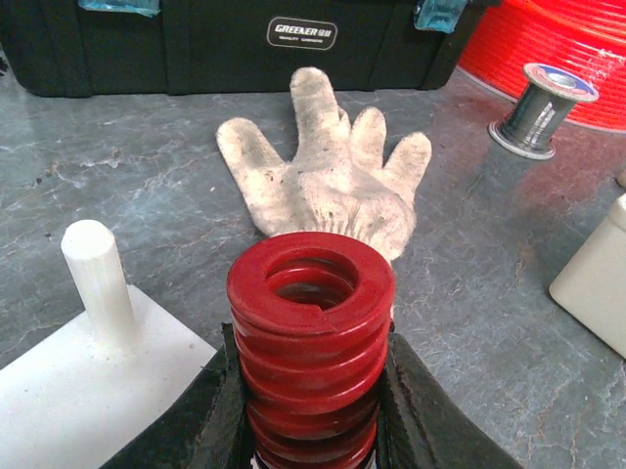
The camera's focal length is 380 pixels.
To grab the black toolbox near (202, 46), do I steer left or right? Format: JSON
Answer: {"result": "left"}
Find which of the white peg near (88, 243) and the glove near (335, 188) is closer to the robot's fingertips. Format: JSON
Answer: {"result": "white peg"}
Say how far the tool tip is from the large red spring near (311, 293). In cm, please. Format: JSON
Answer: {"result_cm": 2.1}
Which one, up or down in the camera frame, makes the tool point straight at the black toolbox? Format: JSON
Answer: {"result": "up"}
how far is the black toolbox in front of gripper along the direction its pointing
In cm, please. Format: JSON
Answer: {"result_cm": 25.4}
